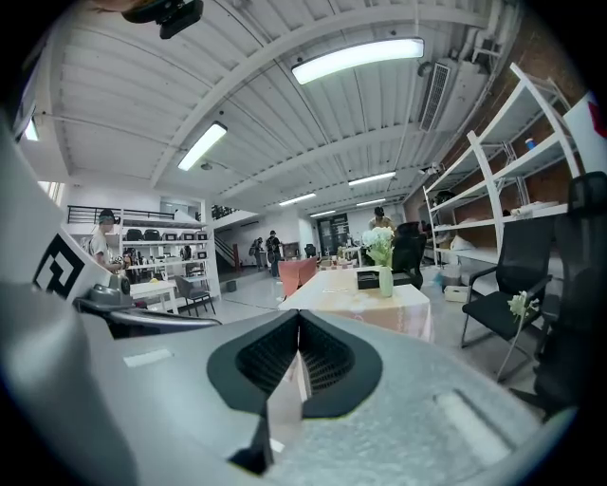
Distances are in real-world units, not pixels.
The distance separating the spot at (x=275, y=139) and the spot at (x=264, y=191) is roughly 2.19 metres.
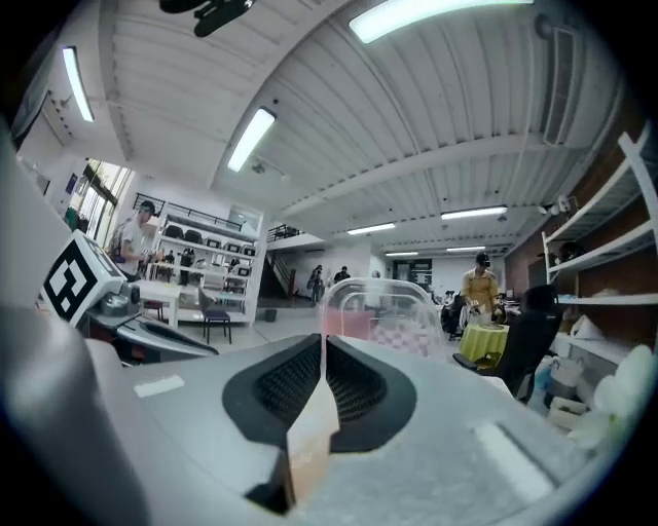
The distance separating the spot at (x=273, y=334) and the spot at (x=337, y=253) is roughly 3.13 metres.
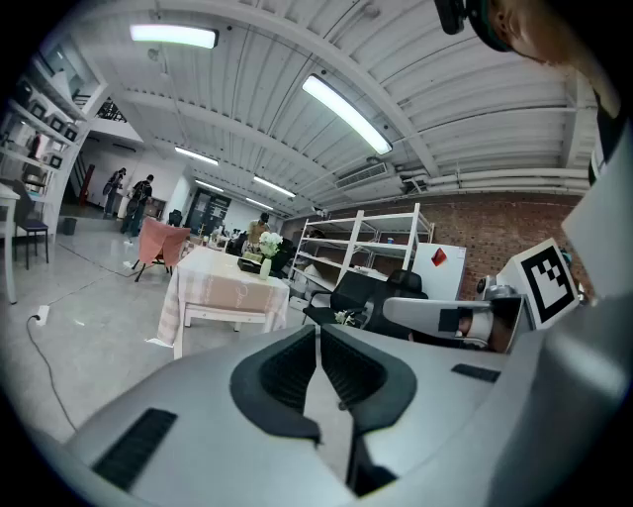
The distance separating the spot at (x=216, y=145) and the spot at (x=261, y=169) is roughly 1.36 metres.
